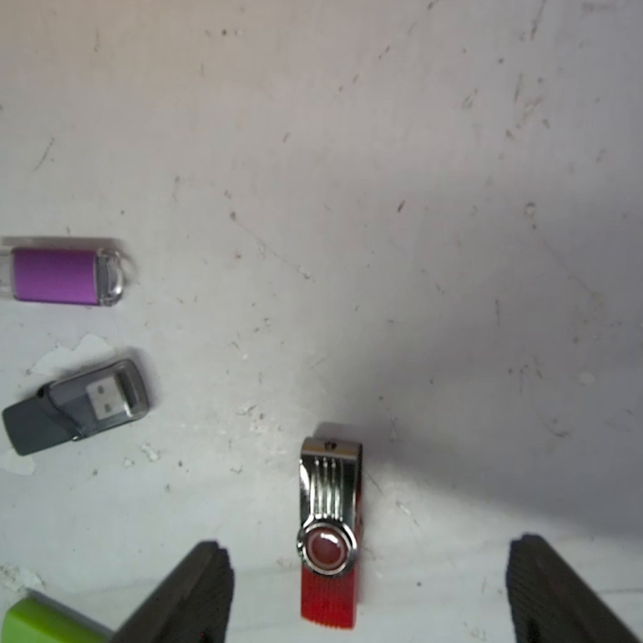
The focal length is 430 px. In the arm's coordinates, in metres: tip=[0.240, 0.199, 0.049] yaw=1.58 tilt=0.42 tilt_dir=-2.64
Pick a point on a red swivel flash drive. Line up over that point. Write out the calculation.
Red swivel flash drive: pixel (330, 525)
Going straight down, the gripper lands at: (393, 483)
Gap right in the picture ≈ -0.018 m
Gap up in the picture ≈ -0.011 m
Picture right, in the arm's axes = (cos(yaw), sin(yaw)) = (cos(1.58), sin(1.58)) = (-0.009, 1.000)
Picture up, in the arm's axes = (-sin(yaw), cos(yaw)) = (-1.000, -0.009)
Move = gap right × picture right + gap up × picture up = -0.018 × (-0.009, 1.000) + (-0.011) × (-1.000, -0.009) = (0.011, -0.018) m
New position = tip + move = (0.240, 0.199) + (0.011, -0.018) = (0.251, 0.181) m
Distance to move = √(0.011² + (-0.018)²) = 0.021 m
Lined up before moving (within 0.02 m)? 0.021 ≥ 0.02, so no
